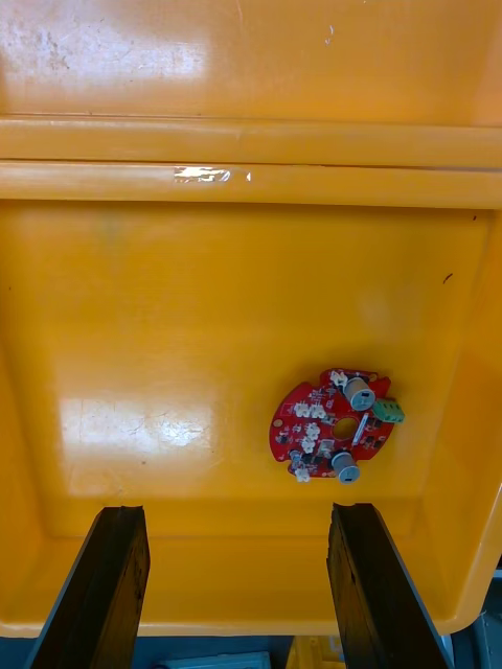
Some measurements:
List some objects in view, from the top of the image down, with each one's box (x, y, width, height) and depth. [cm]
1. yellow plastic bin: [0, 0, 502, 636], 23.4 cm
2. red circuit board: [269, 368, 124, 110], 27.8 cm

